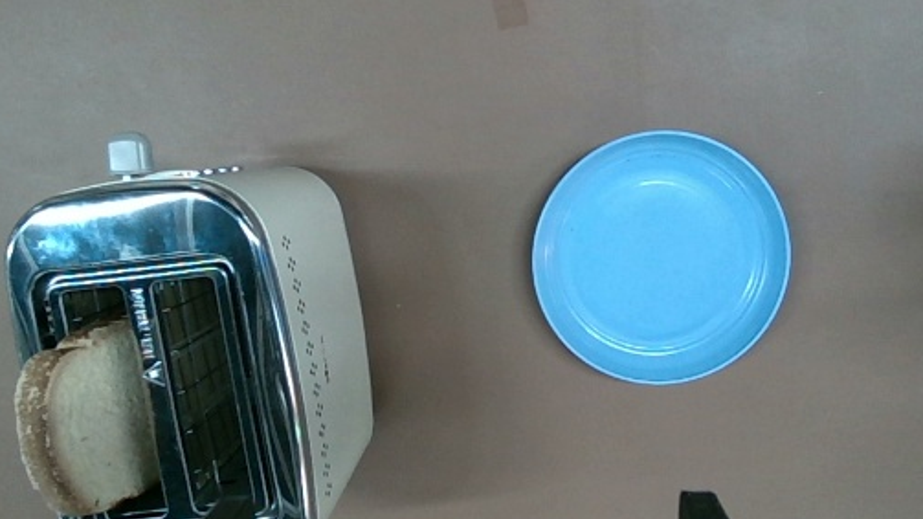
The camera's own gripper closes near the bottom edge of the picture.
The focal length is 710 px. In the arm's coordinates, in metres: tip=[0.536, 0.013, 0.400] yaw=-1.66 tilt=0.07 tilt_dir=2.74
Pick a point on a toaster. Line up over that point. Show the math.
Toaster: at (224, 263)
Spot straight below the gripper: (517, 235)
Offset right in the image ≈ -0.155 m
Offset up in the image ≈ 0.015 m, ignoring height (the point only appears below the landing spot because of the viewpoint)
Image right, in the arm's axes = (cos(yaw), sin(yaw)) = (cos(-1.66), sin(-1.66)) = (-0.089, -0.996)
Image up, in the arm's axes = (-sin(yaw), cos(yaw)) = (0.996, -0.089)
Move = offset right × image right + offset up × image up = -0.155 × (-0.089, -0.996) + 0.015 × (0.996, -0.089) = (0.029, 0.153) m
Goal = tip + move = (0.536, 0.013) + (0.029, 0.153) = (0.565, 0.166) m
Distance to move = √(0.029² + 0.153²) = 0.156 m
Lined up before moving (within 0.02 m)? 0.156 ≥ 0.02, so no
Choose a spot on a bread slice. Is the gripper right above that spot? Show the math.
Bread slice: at (81, 397)
Spot straight below the gripper: (517, 235)
Offset right in the image ≈ -0.228 m
Offset up in the image ≈ -0.052 m
Image right, in the arm's axes = (cos(yaw), sin(yaw)) = (cos(-1.66), sin(-1.66)) = (-0.089, -0.996)
Image up, in the arm's axes = (-sin(yaw), cos(yaw)) = (0.996, -0.089)
Move = offset right × image right + offset up × image up = -0.228 × (-0.089, -0.996) + (-0.052) × (0.996, -0.089) = (-0.032, 0.232) m
Goal = tip + move = (0.536, 0.013) + (-0.032, 0.232) = (0.504, 0.245) m
Distance to move = √((-0.032)² + 0.232²) = 0.234 m
Lined up (within 0.02 m)? 0.234 ≥ 0.02, so no
